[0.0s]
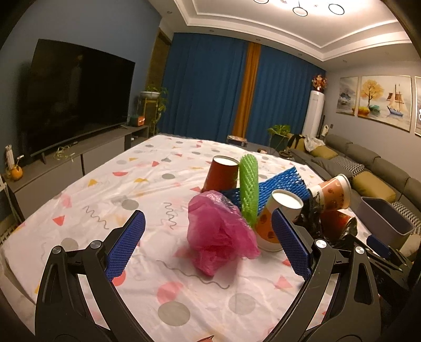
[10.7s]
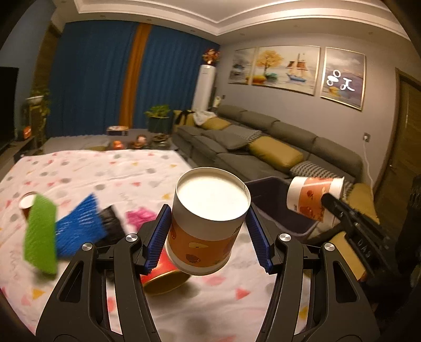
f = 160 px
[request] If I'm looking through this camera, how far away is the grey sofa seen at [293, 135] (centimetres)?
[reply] The distance between the camera and the grey sofa seen at [293, 135] comes out to 171.1 cm.
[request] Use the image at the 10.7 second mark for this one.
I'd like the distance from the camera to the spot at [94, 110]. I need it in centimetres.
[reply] Relative to the camera, the spot at [94, 110] sits at a depth of 228.6 cm.
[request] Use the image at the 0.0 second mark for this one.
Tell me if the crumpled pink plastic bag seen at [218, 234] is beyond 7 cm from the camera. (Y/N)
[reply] Y
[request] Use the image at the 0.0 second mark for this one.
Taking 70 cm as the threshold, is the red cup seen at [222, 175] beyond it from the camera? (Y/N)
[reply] N
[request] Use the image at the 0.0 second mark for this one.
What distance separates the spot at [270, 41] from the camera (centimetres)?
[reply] The range from the camera to the spot at [270, 41] is 225.0 cm.
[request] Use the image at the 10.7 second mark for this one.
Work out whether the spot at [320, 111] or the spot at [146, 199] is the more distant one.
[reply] Of the two, the spot at [320, 111] and the spot at [146, 199], the farther is the spot at [320, 111].
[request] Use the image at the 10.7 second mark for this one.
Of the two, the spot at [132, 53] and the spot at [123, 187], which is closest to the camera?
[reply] Looking at the spot at [132, 53] and the spot at [123, 187], the camera sits closer to the spot at [123, 187].
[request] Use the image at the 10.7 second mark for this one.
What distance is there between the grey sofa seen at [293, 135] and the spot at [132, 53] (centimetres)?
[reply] A string stretched from the grey sofa seen at [293, 135] to the spot at [132, 53] would measure 306.6 cm.
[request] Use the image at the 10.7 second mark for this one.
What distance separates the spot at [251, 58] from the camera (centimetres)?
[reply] The estimated depth of the spot at [251, 58] from the camera is 232.4 cm.
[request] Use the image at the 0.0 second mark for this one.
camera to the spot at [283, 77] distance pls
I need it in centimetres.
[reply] The depth at the spot at [283, 77] is 273.2 cm.
